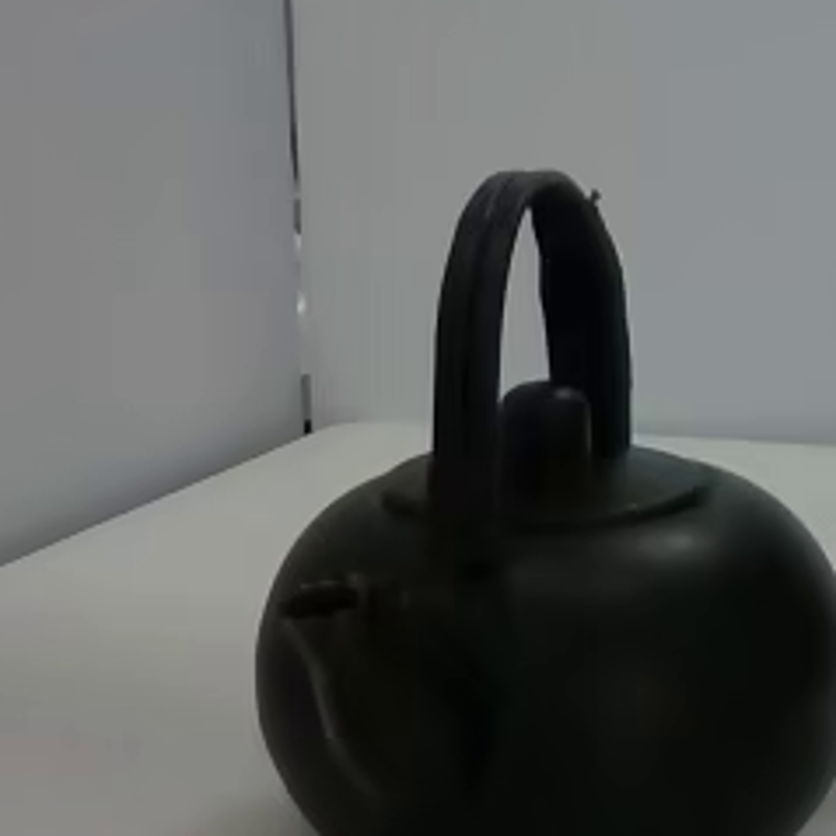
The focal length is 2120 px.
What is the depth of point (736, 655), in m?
0.43
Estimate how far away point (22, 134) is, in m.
0.78
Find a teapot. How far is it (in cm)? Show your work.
Pixel: (561, 652)
Edge pixels: (271, 752), (711, 467)
Size in the image = √((711 - 271)² + (752 - 467)²) = 524 px
Real size ≈ 11.5 cm
Distance from the camera = focal length · real size / size in the image = 2120 · 11.5 / 524 = 46.5 cm
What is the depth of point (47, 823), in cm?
53.1
